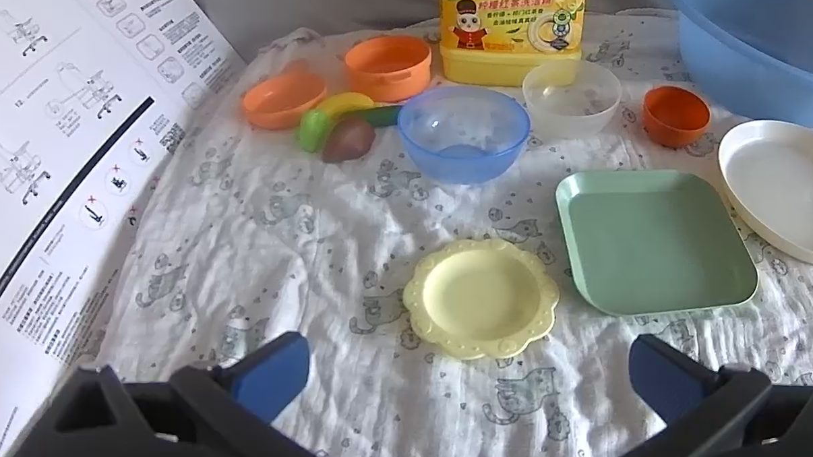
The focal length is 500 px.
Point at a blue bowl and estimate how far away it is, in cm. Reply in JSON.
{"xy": [744, 63], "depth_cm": 42.0}
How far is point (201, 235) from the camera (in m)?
0.383
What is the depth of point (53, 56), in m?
0.388
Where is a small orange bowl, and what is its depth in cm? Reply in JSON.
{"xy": [673, 115], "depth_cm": 45.5}
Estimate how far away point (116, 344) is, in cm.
30.7
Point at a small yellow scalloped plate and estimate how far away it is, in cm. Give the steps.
Pixel: (486, 298)
Endpoints: (404, 303), (559, 294)
Apparent size = √((559 − 404)² + (303 − 294)²) = 155 px
Real size ≈ 10.1 cm
Depth = focal length × real size / apparent size = 500 × 10.1 / 155 = 32.6 cm
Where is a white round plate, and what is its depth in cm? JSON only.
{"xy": [797, 188], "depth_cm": 40.2}
